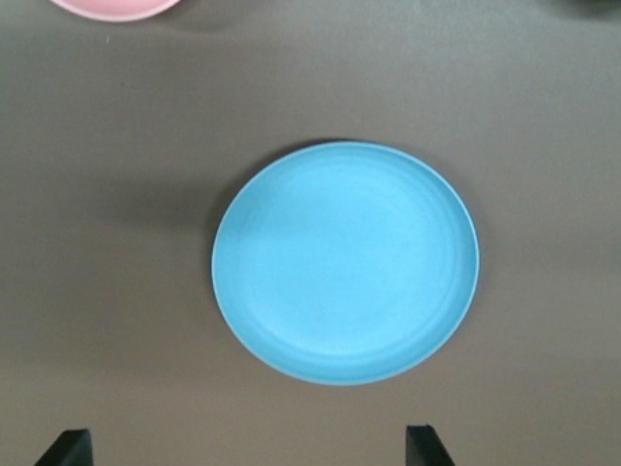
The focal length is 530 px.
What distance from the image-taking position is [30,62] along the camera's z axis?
14.32 inches

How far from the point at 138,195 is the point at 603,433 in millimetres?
448

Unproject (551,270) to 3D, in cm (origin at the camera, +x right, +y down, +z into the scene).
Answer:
(18.7, 2.9, 42.0)

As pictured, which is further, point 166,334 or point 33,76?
point 166,334

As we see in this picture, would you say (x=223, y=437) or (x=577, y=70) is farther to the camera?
(x=223, y=437)

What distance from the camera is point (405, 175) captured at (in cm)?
38.9

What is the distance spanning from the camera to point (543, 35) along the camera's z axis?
36.0cm

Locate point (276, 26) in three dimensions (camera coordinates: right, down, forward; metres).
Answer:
(-0.023, -0.138, 0.358)

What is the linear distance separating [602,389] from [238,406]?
313 millimetres

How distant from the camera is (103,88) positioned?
1.215ft

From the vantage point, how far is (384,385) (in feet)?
1.500

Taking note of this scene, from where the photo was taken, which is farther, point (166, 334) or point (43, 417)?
point (43, 417)

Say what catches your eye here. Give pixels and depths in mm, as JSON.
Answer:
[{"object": "blue plate", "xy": [345, 261], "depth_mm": 414}]

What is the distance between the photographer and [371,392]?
459mm

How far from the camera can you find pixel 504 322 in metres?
0.436

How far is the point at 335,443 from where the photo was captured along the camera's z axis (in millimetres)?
478

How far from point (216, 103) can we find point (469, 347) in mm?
280

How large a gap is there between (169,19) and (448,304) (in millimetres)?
292
